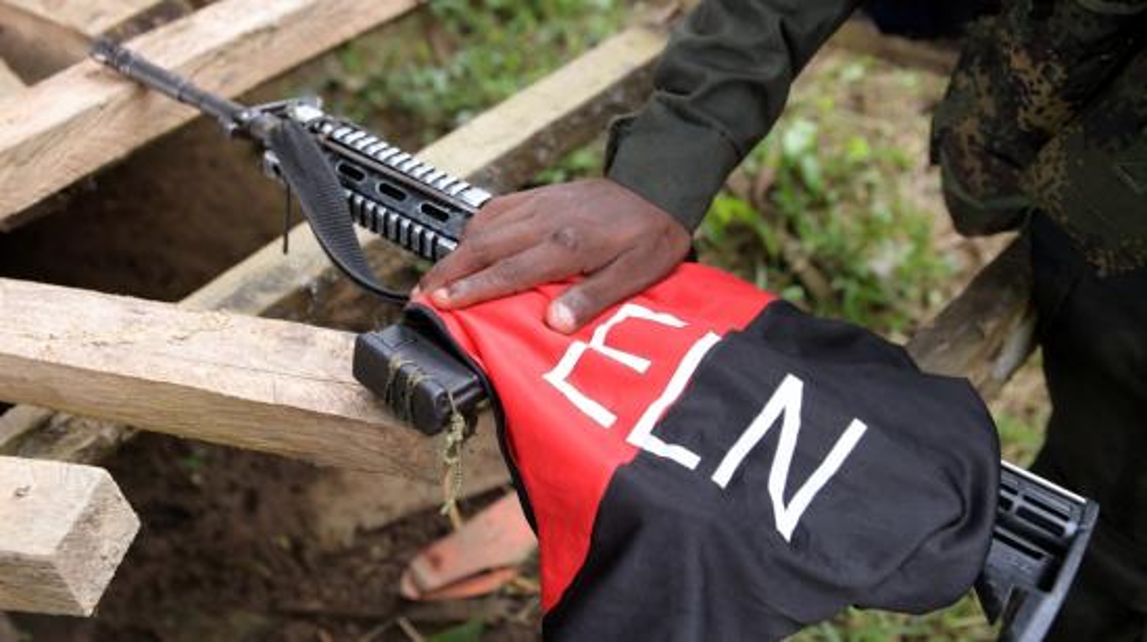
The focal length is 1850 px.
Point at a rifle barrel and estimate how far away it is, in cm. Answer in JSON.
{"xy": [167, 82], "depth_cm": 156.3}
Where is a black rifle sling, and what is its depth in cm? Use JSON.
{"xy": [324, 205], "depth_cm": 139.8}
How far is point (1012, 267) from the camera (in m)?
1.64
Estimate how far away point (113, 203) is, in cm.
216.4
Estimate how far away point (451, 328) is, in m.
1.28
